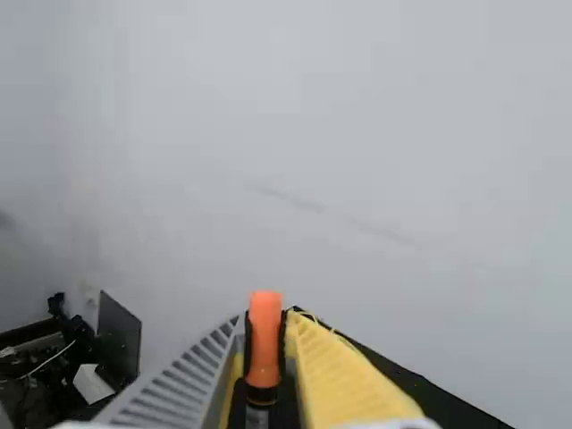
[request] Quick one: depth of the surface at (18, 160)?
[reply] 1.520 m
[request] Is the surface at (430, 197) or the surface at (203, 172) the nearer one?
[reply] the surface at (430, 197)
[request] Determine whether the surface at (153, 139) is positioned farther from the camera than the surface at (282, 223).
[reply] yes
[request] Give me the range from the camera to the surface at (197, 243).
[reply] 1.090 m
[request] Measure the straight-line distance from the surface at (430, 197) to the surface at (153, 139).
[reply] 0.810 m
